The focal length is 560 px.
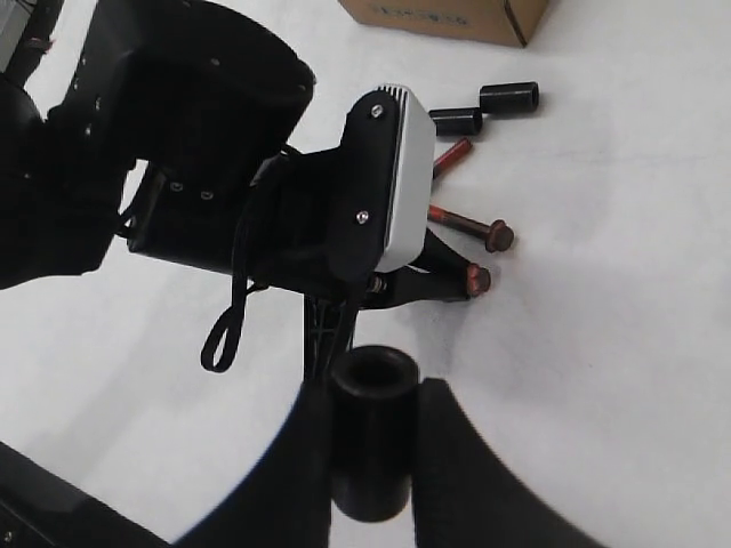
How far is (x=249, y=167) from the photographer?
0.210m

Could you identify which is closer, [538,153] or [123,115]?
[123,115]

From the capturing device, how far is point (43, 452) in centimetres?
50.8

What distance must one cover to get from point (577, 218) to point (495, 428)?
0.129 m

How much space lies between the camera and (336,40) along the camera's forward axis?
47.2 cm

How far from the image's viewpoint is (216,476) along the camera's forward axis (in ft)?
1.331

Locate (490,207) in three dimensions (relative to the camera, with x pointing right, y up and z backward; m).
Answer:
(0.076, 0.027, -0.359)

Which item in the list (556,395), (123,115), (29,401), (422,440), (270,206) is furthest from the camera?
(29,401)

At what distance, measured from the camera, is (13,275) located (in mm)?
208

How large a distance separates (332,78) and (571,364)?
0.290m

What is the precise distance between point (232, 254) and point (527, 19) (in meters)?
0.249

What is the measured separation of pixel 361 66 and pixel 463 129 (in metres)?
0.125

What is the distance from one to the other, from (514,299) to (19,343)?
50.6cm

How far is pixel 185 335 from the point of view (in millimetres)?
463

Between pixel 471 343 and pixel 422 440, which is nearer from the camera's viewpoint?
pixel 422 440

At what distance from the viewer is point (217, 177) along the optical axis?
206 mm

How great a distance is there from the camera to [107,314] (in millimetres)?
520

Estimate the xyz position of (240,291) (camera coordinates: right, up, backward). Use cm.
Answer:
(-5.5, -1.8, -23.7)

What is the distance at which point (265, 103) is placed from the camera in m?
0.187

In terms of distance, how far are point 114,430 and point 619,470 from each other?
15.22 inches

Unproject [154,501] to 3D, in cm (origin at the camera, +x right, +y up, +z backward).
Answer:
(-16.3, -19.0, -42.7)

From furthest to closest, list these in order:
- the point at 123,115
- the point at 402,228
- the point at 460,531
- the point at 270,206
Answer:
the point at 270,206 > the point at 402,228 > the point at 123,115 > the point at 460,531

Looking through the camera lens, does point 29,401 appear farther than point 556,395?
Yes
